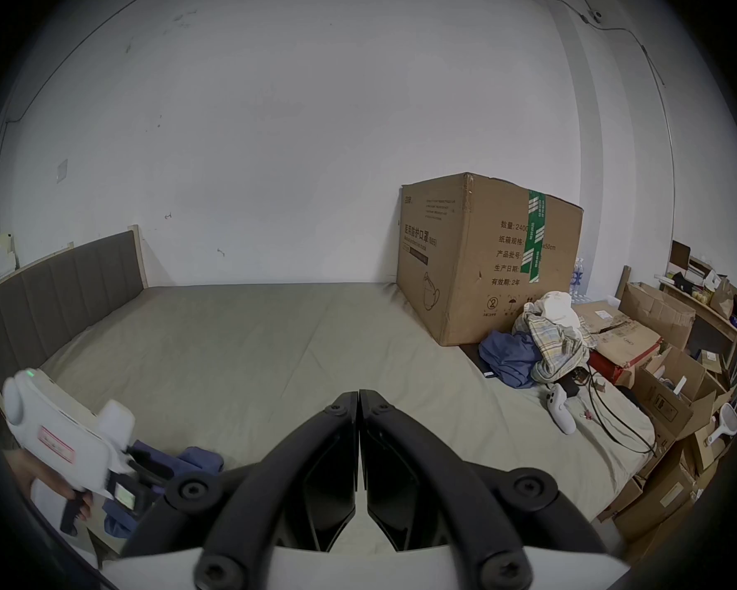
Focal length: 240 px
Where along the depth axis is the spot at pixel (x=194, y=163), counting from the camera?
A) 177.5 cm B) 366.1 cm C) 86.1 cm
C

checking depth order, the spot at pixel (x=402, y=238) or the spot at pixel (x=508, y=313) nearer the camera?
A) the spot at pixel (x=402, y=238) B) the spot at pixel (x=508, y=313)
B

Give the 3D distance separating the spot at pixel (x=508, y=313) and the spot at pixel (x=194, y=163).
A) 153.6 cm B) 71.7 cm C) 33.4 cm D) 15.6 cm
A

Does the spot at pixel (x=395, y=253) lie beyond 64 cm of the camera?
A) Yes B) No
A

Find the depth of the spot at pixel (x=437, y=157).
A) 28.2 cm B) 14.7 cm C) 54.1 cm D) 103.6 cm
D

